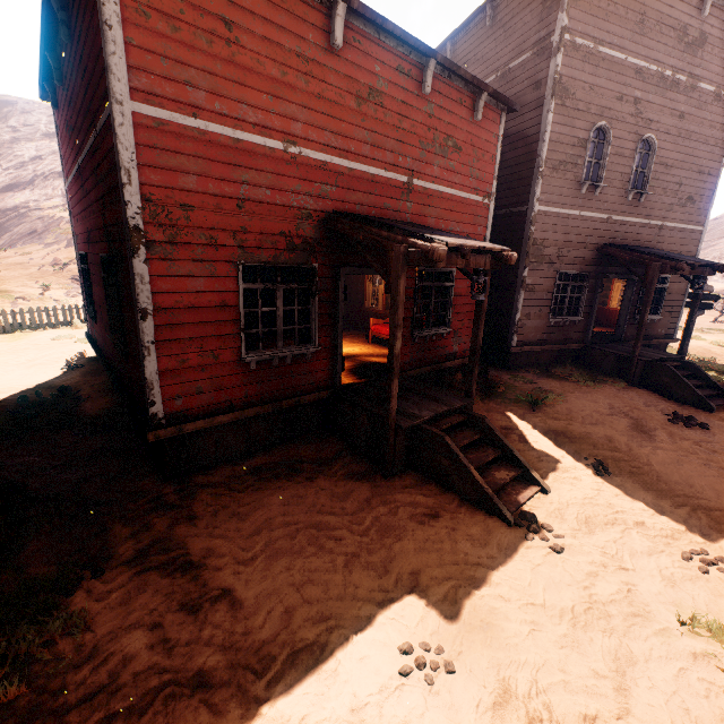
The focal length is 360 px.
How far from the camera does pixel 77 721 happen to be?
8.77ft

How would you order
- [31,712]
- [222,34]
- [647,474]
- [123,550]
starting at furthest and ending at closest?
1. [647,474]
2. [222,34]
3. [123,550]
4. [31,712]

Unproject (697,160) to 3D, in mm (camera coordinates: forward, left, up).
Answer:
(11906, -11032, 6641)

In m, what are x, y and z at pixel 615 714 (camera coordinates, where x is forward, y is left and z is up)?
(2.83, -1.99, -2.76)

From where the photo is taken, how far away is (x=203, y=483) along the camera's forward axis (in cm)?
554

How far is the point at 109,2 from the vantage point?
3.81 m

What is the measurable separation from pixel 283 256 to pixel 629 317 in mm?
12732

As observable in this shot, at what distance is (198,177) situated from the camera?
4.75m

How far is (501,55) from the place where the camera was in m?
10.8

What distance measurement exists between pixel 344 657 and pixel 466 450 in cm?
360

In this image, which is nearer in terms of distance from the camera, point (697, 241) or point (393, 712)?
point (393, 712)

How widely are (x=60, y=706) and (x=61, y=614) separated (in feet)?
2.69

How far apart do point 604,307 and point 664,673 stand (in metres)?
16.5

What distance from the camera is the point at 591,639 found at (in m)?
3.42

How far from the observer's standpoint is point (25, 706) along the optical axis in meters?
2.76

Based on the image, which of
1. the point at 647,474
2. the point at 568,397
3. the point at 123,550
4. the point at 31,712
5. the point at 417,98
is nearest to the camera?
the point at 31,712

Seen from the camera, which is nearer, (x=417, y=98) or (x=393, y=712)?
(x=393, y=712)

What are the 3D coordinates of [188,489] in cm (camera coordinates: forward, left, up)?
(534, 256, -188)

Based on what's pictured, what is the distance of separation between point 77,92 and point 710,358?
21165 millimetres

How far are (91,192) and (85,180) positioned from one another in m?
0.45

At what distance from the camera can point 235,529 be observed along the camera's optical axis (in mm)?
4621

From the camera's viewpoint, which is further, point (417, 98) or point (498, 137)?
point (498, 137)

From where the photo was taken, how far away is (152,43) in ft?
13.6
